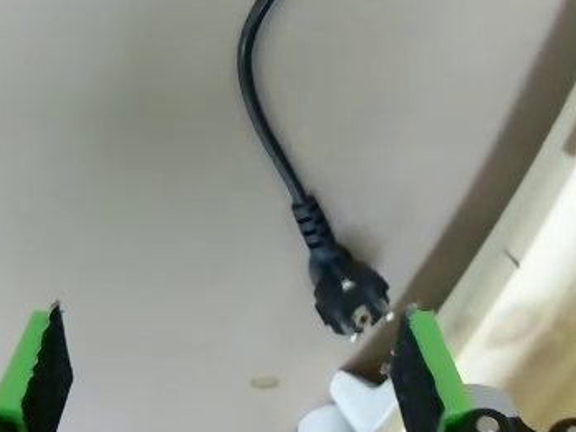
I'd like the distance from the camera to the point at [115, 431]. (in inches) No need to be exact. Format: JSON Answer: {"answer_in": 13}
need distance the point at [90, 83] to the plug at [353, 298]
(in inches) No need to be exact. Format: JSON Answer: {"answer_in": 6}
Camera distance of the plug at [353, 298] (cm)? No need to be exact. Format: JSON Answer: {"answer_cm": 28}
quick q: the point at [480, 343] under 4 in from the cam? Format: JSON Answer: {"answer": false}
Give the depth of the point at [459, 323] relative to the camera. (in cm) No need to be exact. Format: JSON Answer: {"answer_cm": 27}
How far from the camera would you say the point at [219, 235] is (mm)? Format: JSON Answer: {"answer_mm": 293}
